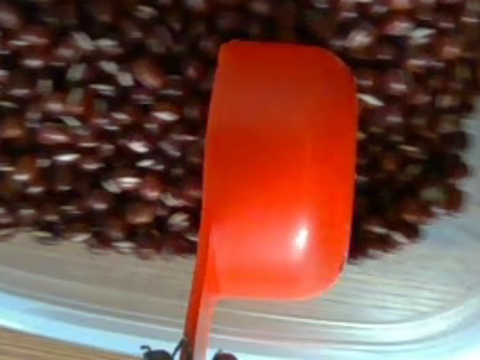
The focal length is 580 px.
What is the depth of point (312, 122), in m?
0.109
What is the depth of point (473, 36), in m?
0.135
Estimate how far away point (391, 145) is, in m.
0.152
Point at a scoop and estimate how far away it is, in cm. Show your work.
Pixel: (283, 101)
Edge pixels: (202, 202), (350, 219)
Apparent size = √((350 - 202)² + (219 - 202)²) = 149 px
Actual size ≈ 2.9 cm
Depth = focal length × actual size / apparent size = 580 × 2.9 / 149 = 11.3 cm
